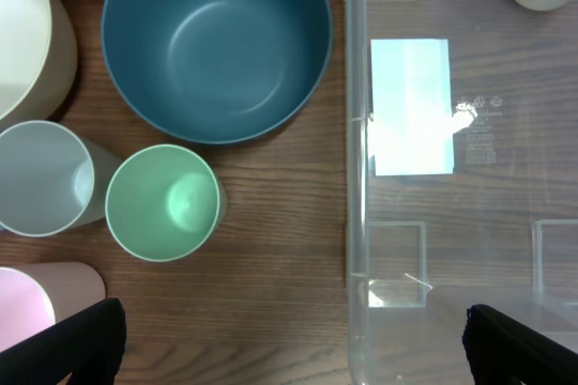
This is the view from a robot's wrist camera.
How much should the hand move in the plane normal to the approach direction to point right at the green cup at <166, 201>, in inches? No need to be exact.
Shift 5in left and 3in down.
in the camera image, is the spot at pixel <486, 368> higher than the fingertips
No.
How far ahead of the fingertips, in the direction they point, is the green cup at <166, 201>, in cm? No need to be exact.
20cm in the pointing direction.
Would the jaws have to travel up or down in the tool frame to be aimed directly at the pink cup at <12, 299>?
Move the gripper down.
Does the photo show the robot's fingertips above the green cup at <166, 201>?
No.
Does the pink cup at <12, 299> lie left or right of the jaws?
left
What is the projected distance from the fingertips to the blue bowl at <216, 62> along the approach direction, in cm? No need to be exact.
Around 26cm forward.
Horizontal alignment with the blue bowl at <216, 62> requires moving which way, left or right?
The blue bowl at <216, 62>? left.
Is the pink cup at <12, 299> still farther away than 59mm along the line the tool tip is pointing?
yes
